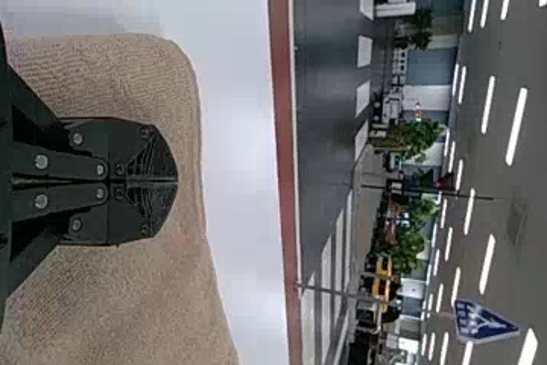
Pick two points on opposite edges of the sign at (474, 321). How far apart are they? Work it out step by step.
True span ≈ 44.0 cm
Opposite edges: (455, 321), (508, 321)
Span in pixels = 508 - 455 = 53 px
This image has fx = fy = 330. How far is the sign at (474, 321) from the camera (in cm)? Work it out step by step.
Depth = focal length × true span / span in pixels = 330 × 44.0 / 53 = 274.0 cm
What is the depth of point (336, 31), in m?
4.352
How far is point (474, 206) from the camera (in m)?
7.838
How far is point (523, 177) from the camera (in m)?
4.939
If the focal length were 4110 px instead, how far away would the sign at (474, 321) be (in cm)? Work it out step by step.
Depth = focal length × true span / span in pixels = 4110 × 44.0 / 53 = 3412.1 cm
